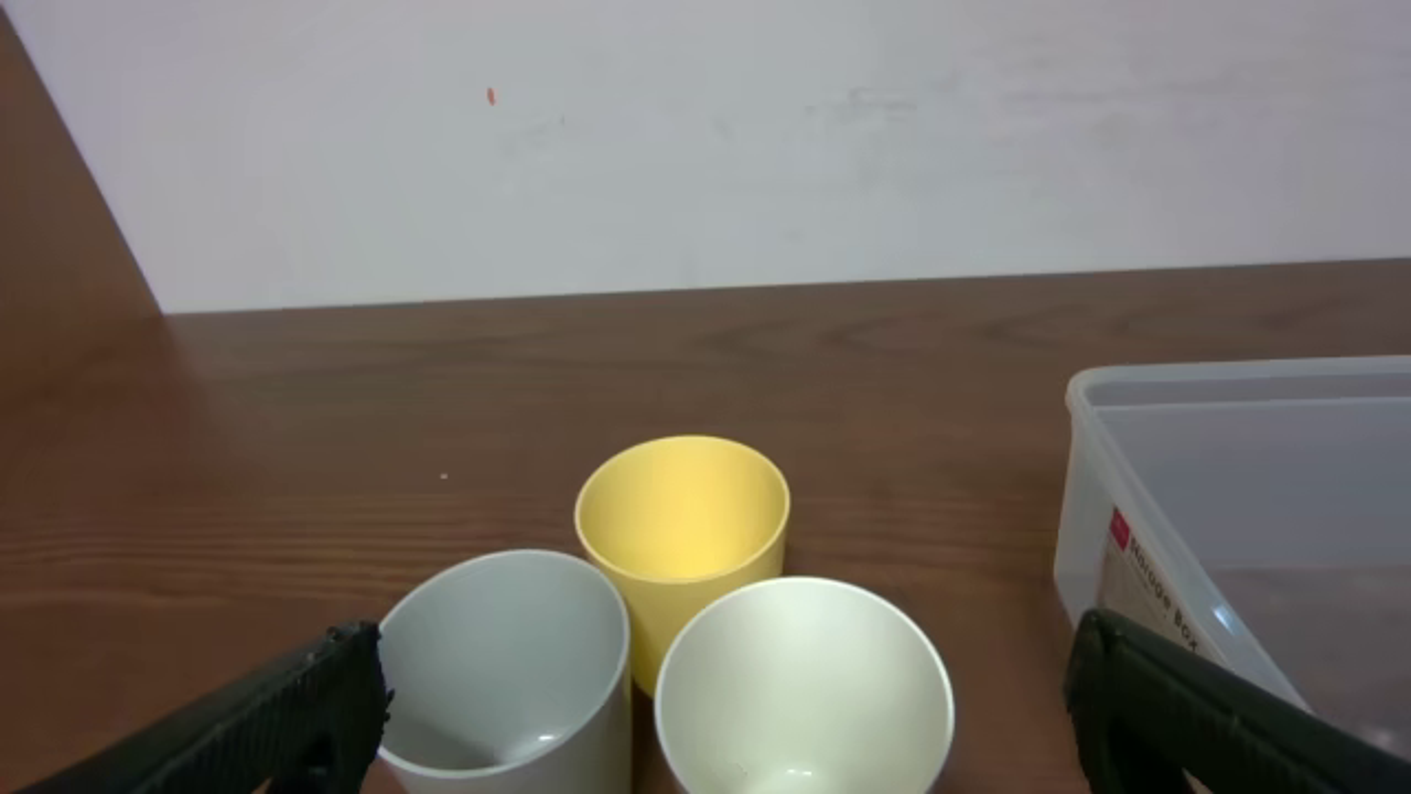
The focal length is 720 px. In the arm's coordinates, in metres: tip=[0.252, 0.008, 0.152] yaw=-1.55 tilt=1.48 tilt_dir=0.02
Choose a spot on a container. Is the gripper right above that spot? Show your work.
Container: pixel (1237, 528)
Going straight down, the gripper lands: below the picture
Gap right in the picture ~ 0.225 m
Gap up in the picture ~ 0.170 m
Picture right, in the arm's axes = (cos(yaw), sin(yaw)) = (cos(-1.55), sin(-1.55)) = (0.021, -1.000)
Picture up, in the arm's axes = (-sin(yaw), cos(yaw)) = (1.000, 0.021)
Move = gap right * picture right + gap up * picture up = 0.225 * (0.021, -1.000) + 0.170 * (1.000, 0.021) = (0.175, -0.221) m
New position = tip + move = (0.252, 0.008) + (0.175, -0.221) = (0.427, -0.213) m
Length of the move = sqrt(0.175**2 + (-0.221)**2) = 0.282 m
Lined up (within 0.02 m)? 0.282 >= 0.02, so no
